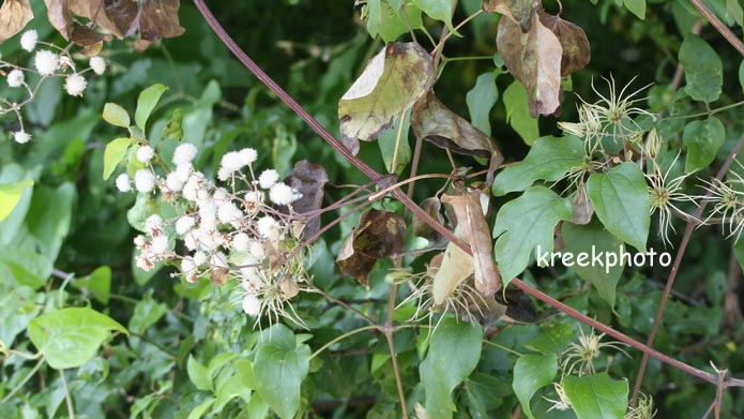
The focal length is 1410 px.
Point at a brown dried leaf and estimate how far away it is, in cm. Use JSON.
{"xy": [384, 92], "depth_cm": 71.8}
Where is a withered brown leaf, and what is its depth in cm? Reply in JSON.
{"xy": [533, 62], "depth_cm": 74.3}
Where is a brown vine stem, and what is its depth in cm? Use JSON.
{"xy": [682, 254], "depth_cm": 76.2}
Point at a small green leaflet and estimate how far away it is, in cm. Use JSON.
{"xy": [598, 405], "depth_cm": 71.4}
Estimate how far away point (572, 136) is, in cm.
73.7
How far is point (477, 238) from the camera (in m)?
0.716
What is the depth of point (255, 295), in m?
0.760
